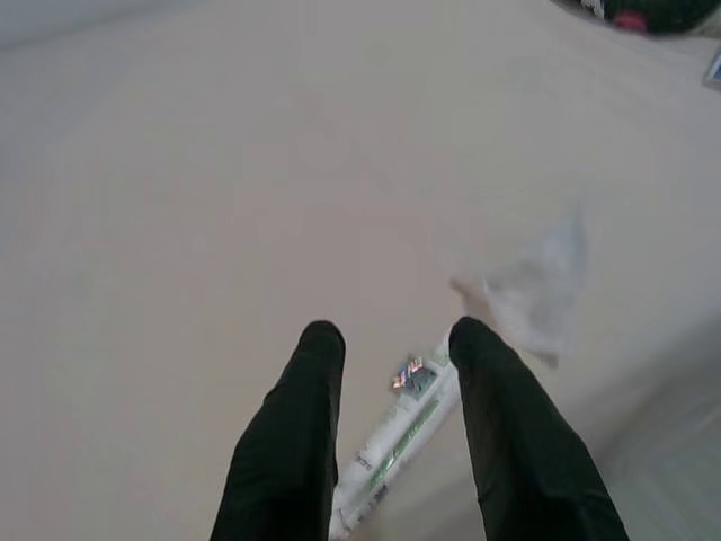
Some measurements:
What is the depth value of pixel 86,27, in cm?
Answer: Roughly 83.9 cm from the viewpoint.
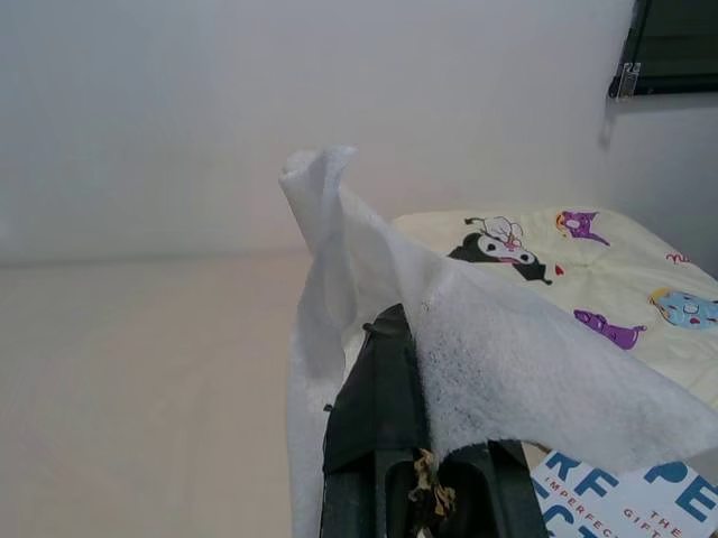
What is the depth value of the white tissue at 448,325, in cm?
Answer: Roughly 7.1 cm from the viewpoint.
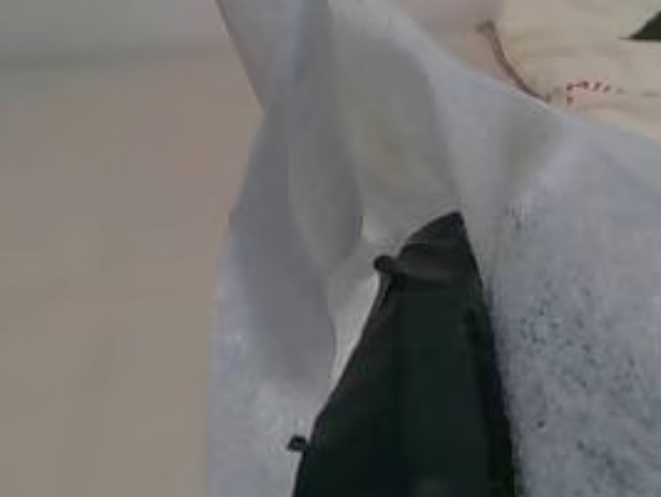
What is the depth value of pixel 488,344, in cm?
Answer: Roughly 7.1 cm from the viewpoint.
